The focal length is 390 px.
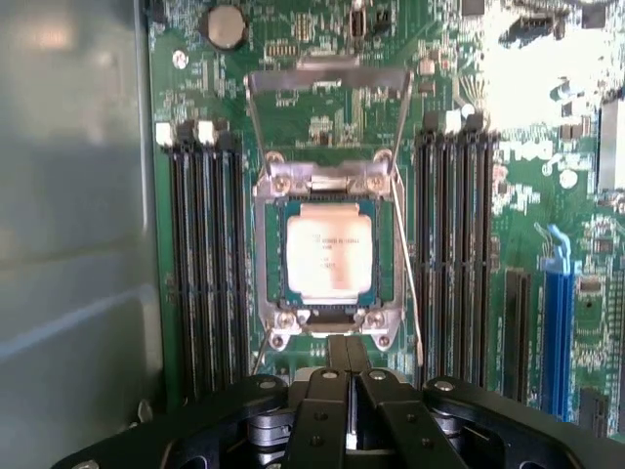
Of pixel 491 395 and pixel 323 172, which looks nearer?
pixel 491 395

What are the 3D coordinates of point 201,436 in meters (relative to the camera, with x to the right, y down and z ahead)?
(-0.024, 0.043, 0.084)

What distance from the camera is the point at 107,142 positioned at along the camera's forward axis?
163mm

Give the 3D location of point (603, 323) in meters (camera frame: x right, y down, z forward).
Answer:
(0.151, 0.044, 0.197)

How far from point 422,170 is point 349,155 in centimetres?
3.7

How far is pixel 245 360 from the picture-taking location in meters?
0.206

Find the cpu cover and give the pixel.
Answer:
[327, 78]

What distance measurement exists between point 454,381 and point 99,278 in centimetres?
13.8

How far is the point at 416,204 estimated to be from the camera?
193 mm

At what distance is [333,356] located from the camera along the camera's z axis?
0.431ft

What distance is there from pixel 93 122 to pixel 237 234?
0.081m

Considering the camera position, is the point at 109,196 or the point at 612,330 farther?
the point at 612,330

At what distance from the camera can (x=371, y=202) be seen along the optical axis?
0.190 m

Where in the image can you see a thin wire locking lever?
[407, 264]

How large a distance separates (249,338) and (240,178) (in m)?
0.084

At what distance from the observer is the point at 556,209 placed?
19.3 centimetres

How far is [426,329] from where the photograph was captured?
0.198 m

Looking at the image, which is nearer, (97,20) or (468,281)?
(97,20)

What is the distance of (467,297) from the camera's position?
0.195m
